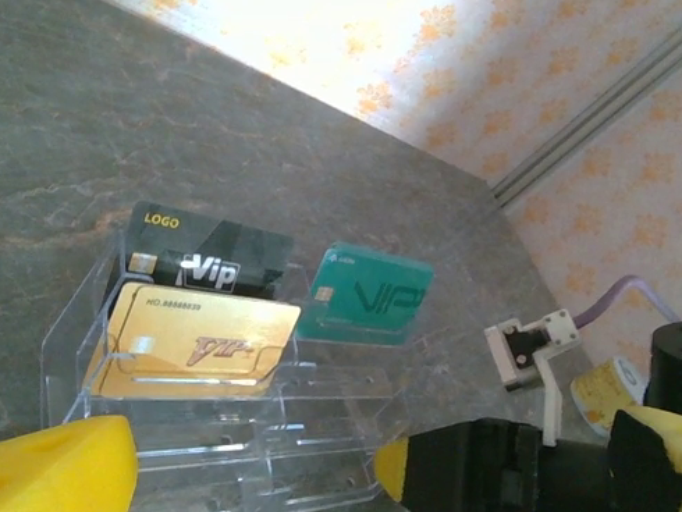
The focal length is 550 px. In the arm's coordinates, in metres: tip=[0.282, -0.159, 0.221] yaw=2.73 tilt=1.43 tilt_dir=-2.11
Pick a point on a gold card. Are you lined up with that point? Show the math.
Gold card: pixel (183, 344)
Spot straight below the gripper: below the image
Offset right in the image ≈ 0.002 m
Offset up in the image ≈ 0.115 m
Image right, in the arm's axes = (cos(yaw), sin(yaw)) = (cos(2.73), sin(2.73)) = (-0.916, 0.400)
Image up, in the arm's axes = (-sin(yaw), cos(yaw)) = (-0.400, -0.916)
Move = offset right × image right + offset up × image up = 0.002 × (-0.916, 0.400) + 0.115 × (-0.400, -0.916) = (-0.048, -0.105) m
New position = tip + move = (0.282, -0.159) + (-0.048, -0.105) = (0.234, -0.264) m
Distance to move = √((-0.048)² + (-0.105)²) = 0.115 m
Lined up (within 0.02 m)? 0.115 ≥ 0.02, so no
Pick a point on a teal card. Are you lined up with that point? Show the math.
Teal card: pixel (368, 292)
Spot straight below the gripper: below the image
Offset right in the image ≈ 0.087 m
Offset up in the image ≈ 0.188 m
Image right, in the arm's axes = (cos(yaw), sin(yaw)) = (cos(2.73), sin(2.73)) = (-0.916, 0.400)
Image up, in the arm's axes = (-sin(yaw), cos(yaw)) = (-0.400, -0.916)
Move = offset right × image right + offset up × image up = 0.087 × (-0.916, 0.400) + 0.188 × (-0.400, -0.916) = (-0.155, -0.137) m
New position = tip + move = (0.282, -0.159) + (-0.155, -0.137) = (0.127, -0.296) m
Distance to move = √((-0.155)² + (-0.137)²) = 0.207 m
Lined up (within 0.02 m)? 0.207 ≥ 0.02, so no
